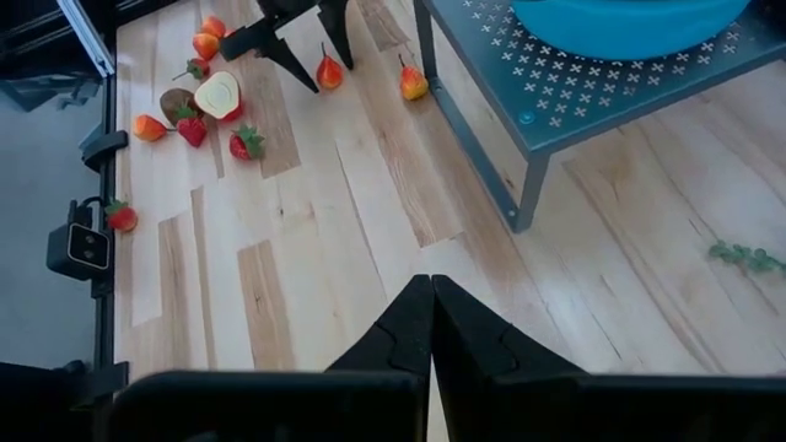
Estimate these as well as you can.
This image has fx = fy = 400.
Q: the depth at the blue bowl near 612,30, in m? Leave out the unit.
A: 0.212
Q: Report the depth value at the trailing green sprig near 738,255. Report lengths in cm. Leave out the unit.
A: 30.8
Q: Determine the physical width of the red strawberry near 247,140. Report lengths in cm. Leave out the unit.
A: 3.4
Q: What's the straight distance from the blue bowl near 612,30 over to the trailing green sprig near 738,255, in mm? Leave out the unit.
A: 221
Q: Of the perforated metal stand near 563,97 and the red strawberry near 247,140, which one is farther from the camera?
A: red strawberry
